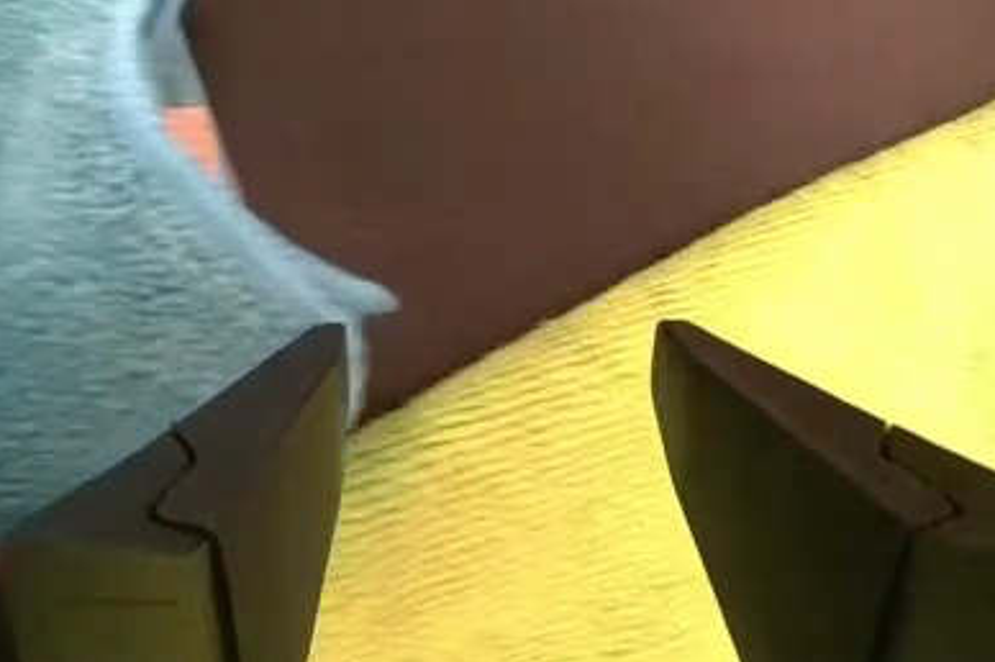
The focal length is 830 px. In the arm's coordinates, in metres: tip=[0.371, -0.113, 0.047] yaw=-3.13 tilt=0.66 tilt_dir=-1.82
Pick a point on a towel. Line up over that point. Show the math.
Towel: at (991, 280)
Where the gripper would land: (441, 392)
Gap right in the image ≈ 0.117 m
Gap up in the image ≈ 0.024 m
Image right, in the arm's axes = (cos(yaw), sin(yaw)) = (cos(-3.13), sin(-3.13)) = (-1.000, -0.012)
Image up, in the arm's axes = (-sin(yaw), cos(yaw)) = (0.012, -1.000)
Move = gap right × image right + gap up × image up = 0.117 × (-1.000, -0.012) + 0.024 × (0.012, -1.000) = (-0.117, -0.025) m
Target = tip + move = (0.371, -0.113) + (-0.117, -0.025) = (0.254, -0.138) m
Distance to move = √((-0.117)² + (-0.025)²) = 0.120 m
Lined up to begin with (within 0.02 m)? 0.120 ≥ 0.02, so no
